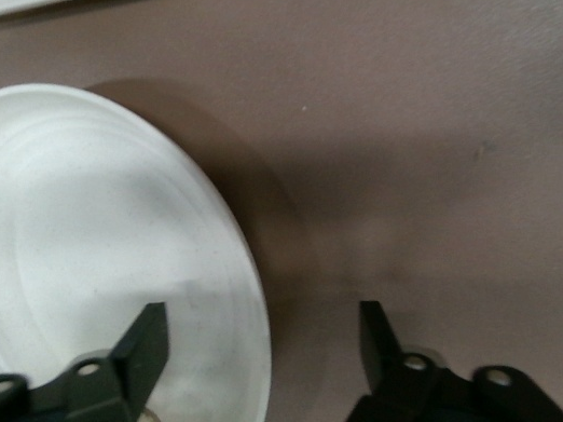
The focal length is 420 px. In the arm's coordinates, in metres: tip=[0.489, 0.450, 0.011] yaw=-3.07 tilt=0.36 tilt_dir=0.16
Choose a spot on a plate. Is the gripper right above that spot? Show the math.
Plate: at (72, 228)
Where the gripper would land: (263, 316)
Error right in the picture ~ -0.098 m
Error up in the picture ~ 0.026 m
Picture right, in the arm's axes = (cos(yaw), sin(yaw)) = (cos(-3.07), sin(-3.07)) = (-0.997, -0.072)
Picture up, in the arm's axes = (-sin(yaw), cos(yaw)) = (0.072, -0.997)
Move = error right * picture right + error up * picture up = -0.098 * (-0.997, -0.072) + 0.026 * (0.072, -0.997) = (0.100, -0.019) m
Goal = tip + move = (0.489, 0.450) + (0.100, -0.019) = (0.589, 0.431) m
Distance to move = sqrt(0.100**2 + (-0.019)**2) = 0.102 m
Lined up (within 0.02 m)? 0.102 >= 0.02, so no
